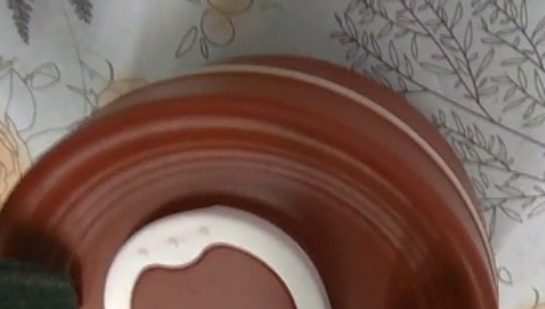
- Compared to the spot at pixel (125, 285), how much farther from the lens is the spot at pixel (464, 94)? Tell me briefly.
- The gap is 1.6 inches.
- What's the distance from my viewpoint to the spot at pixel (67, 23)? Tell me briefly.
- Maybe 8.2 inches.
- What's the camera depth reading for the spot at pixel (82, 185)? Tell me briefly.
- The spot at pixel (82, 185) sits about 5.7 inches away.
